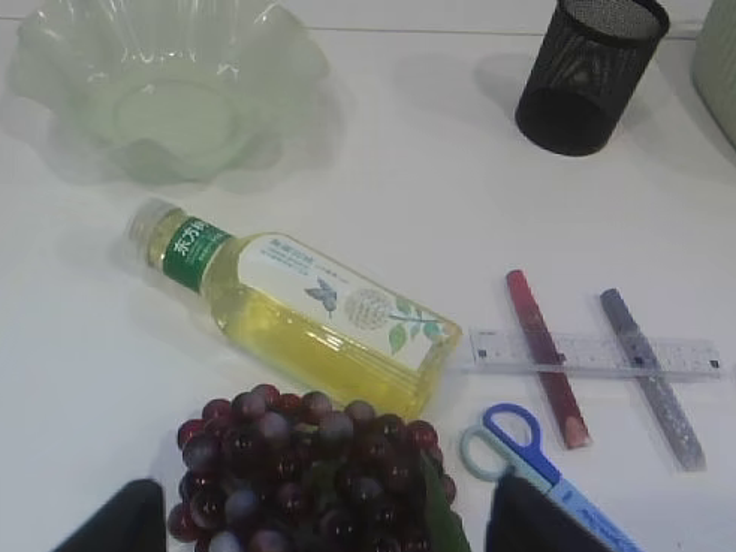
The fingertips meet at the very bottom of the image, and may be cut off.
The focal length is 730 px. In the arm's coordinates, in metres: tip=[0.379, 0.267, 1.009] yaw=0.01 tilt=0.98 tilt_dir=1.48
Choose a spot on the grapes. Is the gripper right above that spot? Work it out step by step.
Grapes: at (313, 509)
Where the gripper would land: below the image
Error right in the image ≈ 0.028 m
Error up in the image ≈ 0.087 m
Image right, in the arm's axes = (cos(yaw), sin(yaw)) = (cos(0.01), sin(0.01)) = (1.000, 0.010)
Image up, in the arm's axes = (-sin(yaw), cos(yaw)) = (-0.010, 1.000)
Move = error right * image right + error up * image up = 0.028 * (1.000, 0.010) + 0.087 * (-0.010, 1.000) = (0.027, 0.087) m
Target = tip + move = (0.379, 0.267) + (0.027, 0.087) = (0.406, 0.354) m
Distance to move = sqrt(0.027^2 + 0.087^2) = 0.091 m
Lined up (within 0.02 m)? 0.091 >= 0.02, so no
